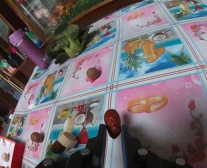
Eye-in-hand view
In this image, the depth of the red date near (112,123) is roughly eleven centimetres.
Measured from the camera, the point at (152,19) is twenty-eight centimetres away.
In camera coordinates, the point at (113,76) has a depth of twenty-two centimetres.
The actual distance between the red date near (112,123) and the point at (191,153) is close to nine centimetres.
Depth-wise, of the point at (191,153) and the point at (203,7), the nearer is the point at (191,153).
A string stretched from the point at (37,45) to the point at (203,7) would measure one hundred fifty-six centimetres.
Comparing the point at (95,129) and the point at (165,94), the more distant object is the point at (95,129).
